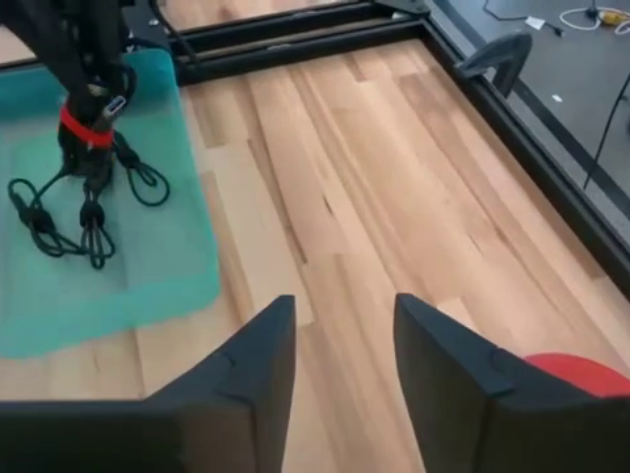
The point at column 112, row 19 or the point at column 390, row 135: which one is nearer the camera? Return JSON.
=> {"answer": "point at column 112, row 19"}
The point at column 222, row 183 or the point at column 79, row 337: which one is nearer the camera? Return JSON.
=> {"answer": "point at column 79, row 337"}
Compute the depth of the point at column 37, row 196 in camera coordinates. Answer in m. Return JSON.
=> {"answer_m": 0.367}
